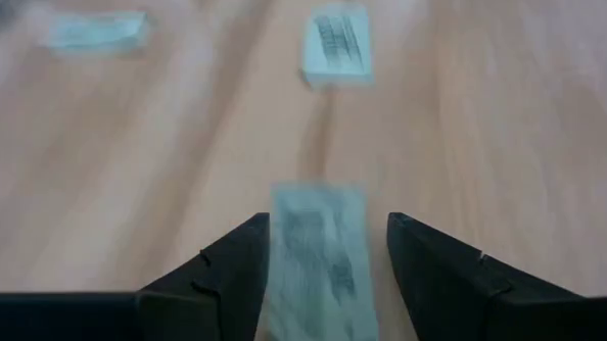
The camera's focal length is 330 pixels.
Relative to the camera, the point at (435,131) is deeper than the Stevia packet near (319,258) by 1.2 inches.
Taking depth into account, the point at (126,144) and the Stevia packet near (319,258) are 4.0 inches apart.
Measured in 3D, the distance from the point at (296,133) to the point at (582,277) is 4.3 inches.
